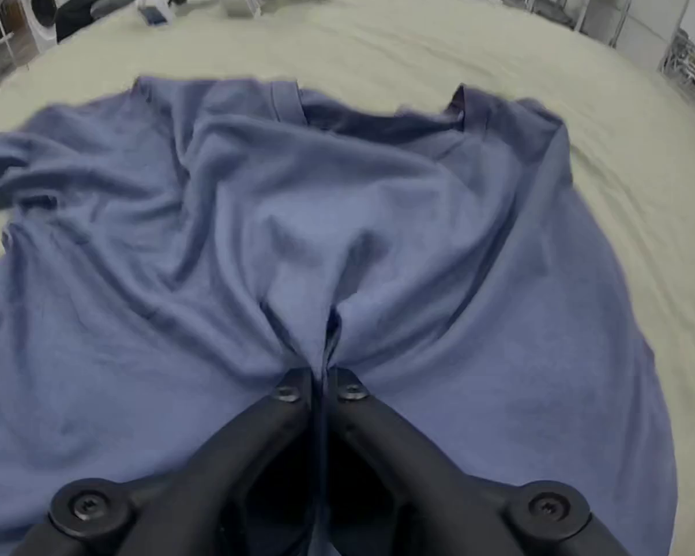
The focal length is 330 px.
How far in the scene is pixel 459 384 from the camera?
0.14 meters

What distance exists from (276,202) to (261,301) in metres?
0.06

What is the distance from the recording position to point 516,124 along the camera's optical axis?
0.21 meters

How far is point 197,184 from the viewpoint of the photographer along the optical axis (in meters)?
0.17

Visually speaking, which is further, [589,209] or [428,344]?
[589,209]

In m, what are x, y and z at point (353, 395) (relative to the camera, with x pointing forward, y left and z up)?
(0.091, -0.002, -0.034)

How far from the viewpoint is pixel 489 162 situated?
7.90 inches

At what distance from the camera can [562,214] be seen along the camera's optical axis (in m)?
0.19

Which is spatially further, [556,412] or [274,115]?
[274,115]

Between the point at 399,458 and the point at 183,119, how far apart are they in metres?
0.24

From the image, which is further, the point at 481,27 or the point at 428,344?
the point at 481,27

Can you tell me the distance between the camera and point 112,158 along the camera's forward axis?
18.4cm

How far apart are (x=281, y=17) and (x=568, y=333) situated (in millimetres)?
543

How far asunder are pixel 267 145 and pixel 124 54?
1.295 feet

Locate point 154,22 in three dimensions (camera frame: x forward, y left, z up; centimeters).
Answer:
(38.9, 34.5, 44.9)

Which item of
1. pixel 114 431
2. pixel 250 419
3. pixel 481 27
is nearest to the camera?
pixel 250 419

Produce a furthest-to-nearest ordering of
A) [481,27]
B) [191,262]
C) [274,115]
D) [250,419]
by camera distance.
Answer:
[481,27]
[274,115]
[191,262]
[250,419]

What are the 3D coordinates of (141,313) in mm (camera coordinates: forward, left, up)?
(147, 105, -22)

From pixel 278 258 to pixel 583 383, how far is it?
17.6 centimetres

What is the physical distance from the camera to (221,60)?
29.8cm

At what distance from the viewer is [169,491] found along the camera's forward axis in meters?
0.05

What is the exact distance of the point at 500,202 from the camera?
178 millimetres

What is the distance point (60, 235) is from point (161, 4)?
49.4 cm
